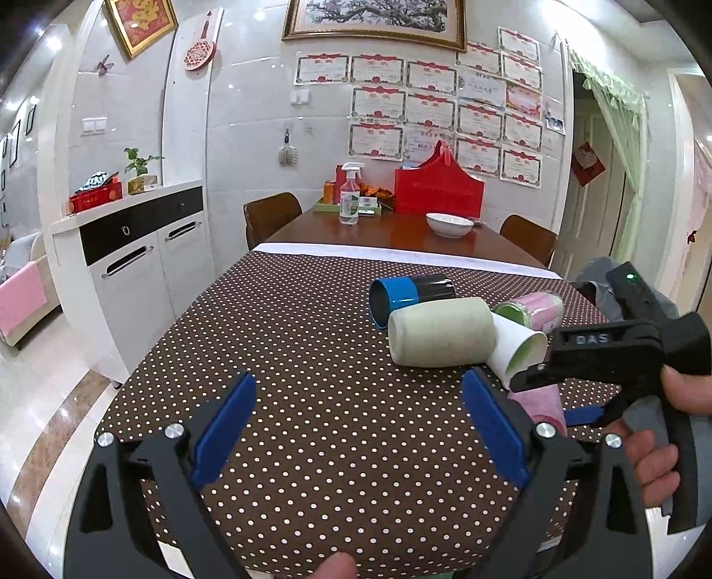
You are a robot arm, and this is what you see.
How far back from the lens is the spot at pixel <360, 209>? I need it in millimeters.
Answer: about 1107 mm
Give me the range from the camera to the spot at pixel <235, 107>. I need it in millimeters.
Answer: about 1128 mm
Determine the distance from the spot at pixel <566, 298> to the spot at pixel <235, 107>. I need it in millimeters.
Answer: about 1685 mm
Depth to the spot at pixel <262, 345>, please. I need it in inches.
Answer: about 12.5 in
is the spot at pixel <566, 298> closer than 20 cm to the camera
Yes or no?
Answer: no
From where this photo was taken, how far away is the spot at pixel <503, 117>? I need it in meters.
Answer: about 1.087 m
